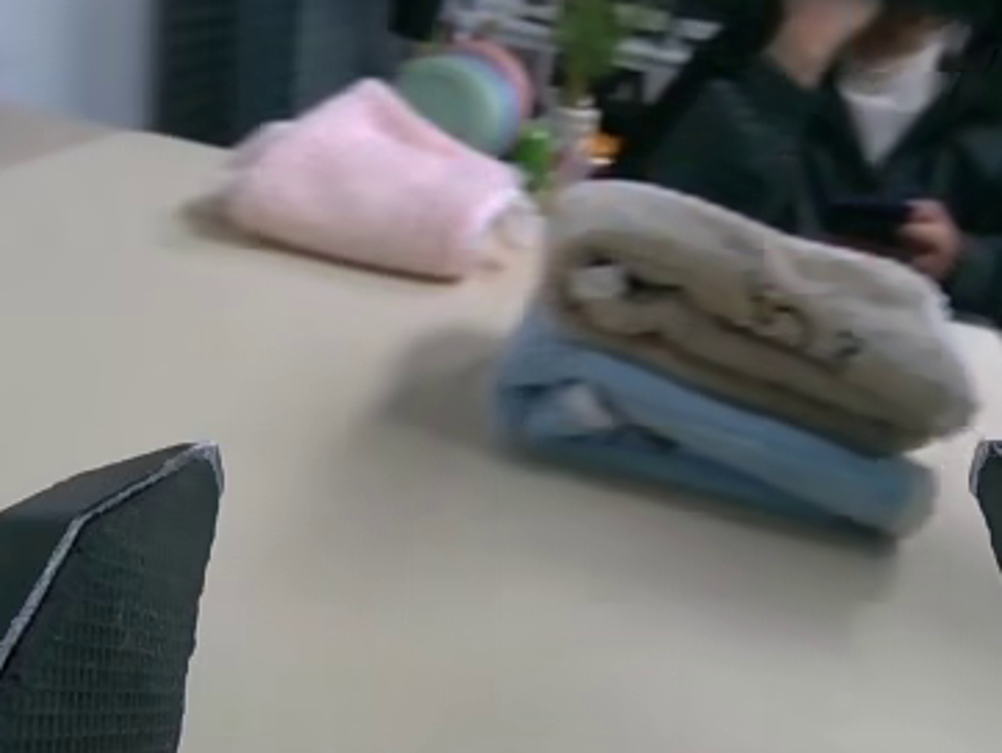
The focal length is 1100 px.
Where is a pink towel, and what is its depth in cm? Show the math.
Position in the image: (361, 181)
Edge pixels: (248, 143), (511, 208)
Span in pixels = sqrt((511 - 248)^2 + (208 - 143)^2) = 271 px
True span: about 14.9 cm
Depth = focal length * true span / span in pixels = 1100 * 14.9 / 271 = 60.5 cm
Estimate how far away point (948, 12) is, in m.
0.321
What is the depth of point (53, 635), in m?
0.068
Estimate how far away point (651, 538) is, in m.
0.354
